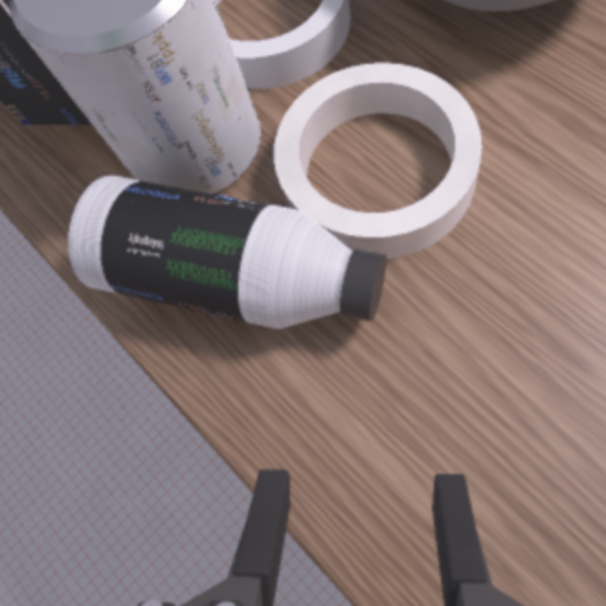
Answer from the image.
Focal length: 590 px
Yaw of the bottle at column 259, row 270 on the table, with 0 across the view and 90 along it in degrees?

16 deg

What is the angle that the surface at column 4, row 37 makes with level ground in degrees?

90 deg

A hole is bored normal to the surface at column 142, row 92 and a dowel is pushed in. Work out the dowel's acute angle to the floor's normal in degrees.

90 deg

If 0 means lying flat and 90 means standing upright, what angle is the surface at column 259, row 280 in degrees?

35 deg

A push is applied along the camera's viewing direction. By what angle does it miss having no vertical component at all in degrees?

67 deg

